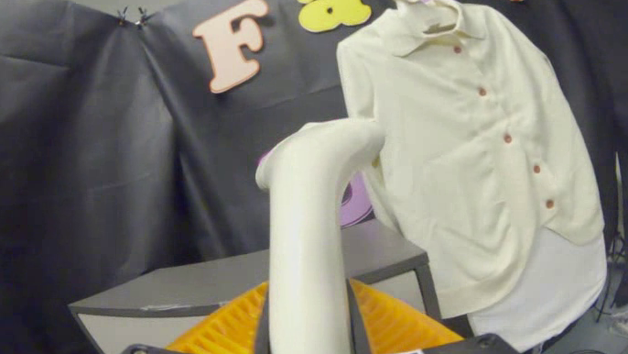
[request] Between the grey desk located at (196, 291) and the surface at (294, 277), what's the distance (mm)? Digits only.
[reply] 355
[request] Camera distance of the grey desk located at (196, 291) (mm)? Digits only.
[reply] 388
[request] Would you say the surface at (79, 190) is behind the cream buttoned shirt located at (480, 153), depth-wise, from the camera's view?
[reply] yes
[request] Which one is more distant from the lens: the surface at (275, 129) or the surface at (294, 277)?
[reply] surface at (275, 129)
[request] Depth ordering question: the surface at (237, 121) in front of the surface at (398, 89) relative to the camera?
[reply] no
